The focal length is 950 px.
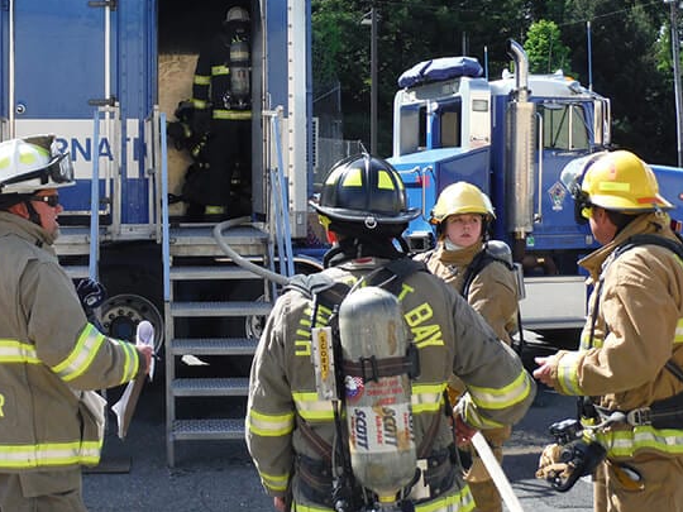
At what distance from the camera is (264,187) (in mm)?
7038

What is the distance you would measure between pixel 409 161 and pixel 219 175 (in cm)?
290

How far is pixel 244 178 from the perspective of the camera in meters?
8.15

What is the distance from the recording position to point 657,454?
134 inches

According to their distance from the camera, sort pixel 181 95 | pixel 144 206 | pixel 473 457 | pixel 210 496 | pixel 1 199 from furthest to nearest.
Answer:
pixel 181 95 > pixel 144 206 > pixel 210 496 > pixel 473 457 > pixel 1 199

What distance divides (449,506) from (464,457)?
1.00m

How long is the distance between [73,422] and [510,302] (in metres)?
2.35

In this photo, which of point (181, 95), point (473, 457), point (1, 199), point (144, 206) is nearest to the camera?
point (1, 199)

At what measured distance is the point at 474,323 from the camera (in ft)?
9.32

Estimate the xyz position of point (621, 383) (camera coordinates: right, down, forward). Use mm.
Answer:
(911, 414, 3264)

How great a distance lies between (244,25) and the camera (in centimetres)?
789

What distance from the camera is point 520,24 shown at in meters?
52.7

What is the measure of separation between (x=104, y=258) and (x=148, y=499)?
7.23 ft

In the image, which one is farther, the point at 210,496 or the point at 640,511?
the point at 210,496

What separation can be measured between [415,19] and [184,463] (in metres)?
39.8

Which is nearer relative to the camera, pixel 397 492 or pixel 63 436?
pixel 397 492

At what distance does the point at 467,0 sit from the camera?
149 ft

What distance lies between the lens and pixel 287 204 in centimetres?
668

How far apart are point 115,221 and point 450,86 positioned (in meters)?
4.90

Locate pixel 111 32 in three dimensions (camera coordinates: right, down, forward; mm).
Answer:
(-1763, -1720, 7114)

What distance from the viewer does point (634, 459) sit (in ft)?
11.3

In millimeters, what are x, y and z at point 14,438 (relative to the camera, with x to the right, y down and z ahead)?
(-1062, 593, 3056)

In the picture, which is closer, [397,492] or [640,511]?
[397,492]
